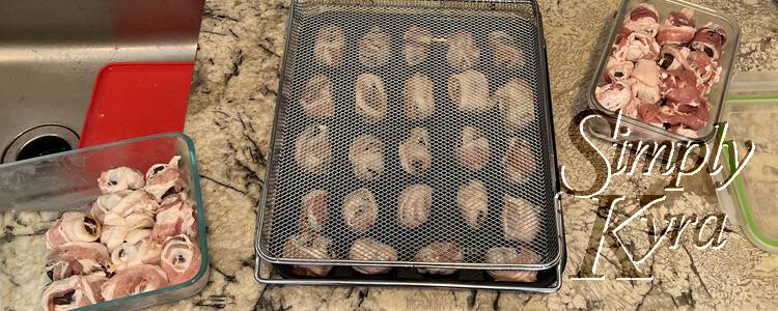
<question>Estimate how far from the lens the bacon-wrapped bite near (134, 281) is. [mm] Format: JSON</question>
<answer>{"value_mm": 781}</answer>
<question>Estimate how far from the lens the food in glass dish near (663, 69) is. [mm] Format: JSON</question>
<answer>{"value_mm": 882}</answer>
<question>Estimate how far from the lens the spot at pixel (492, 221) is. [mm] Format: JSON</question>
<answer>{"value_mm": 799}</answer>
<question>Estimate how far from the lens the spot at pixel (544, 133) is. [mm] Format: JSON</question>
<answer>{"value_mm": 841}</answer>
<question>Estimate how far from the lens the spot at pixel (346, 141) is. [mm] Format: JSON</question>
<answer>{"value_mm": 831}</answer>
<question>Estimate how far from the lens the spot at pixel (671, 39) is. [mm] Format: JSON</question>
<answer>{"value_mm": 899}</answer>
